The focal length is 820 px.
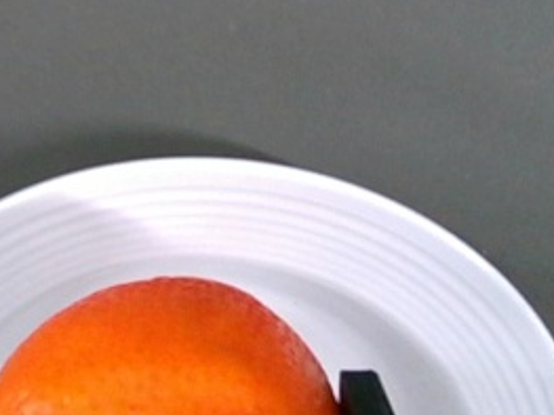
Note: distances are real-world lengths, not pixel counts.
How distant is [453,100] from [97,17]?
0.336 ft

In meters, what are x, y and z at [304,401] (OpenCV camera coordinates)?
(0.004, 0.031, 0.137)

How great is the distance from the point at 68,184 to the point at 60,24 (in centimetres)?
5.0

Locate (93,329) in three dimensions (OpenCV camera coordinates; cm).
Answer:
(-3.0, 2.0, 13.6)

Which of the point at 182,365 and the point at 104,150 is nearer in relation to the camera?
the point at 182,365

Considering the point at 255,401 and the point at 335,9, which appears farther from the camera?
the point at 335,9

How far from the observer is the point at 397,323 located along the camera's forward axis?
9.02 inches

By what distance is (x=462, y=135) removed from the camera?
237 mm

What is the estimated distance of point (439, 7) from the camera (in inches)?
8.75

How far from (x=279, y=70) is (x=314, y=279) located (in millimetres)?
58

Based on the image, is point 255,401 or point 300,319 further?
point 300,319

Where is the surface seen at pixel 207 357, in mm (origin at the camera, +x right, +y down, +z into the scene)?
(-11, 24, 133)

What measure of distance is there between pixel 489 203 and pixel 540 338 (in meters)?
0.044

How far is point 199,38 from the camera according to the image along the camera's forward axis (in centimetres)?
22.3

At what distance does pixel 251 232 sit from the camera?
0.704 ft

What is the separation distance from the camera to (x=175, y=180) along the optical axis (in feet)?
0.669

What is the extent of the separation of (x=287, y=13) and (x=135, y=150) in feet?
0.193

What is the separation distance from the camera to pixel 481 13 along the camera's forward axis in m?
0.224

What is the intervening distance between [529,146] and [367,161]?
47mm

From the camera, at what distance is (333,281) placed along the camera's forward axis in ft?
0.734

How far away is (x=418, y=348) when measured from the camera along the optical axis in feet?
0.762
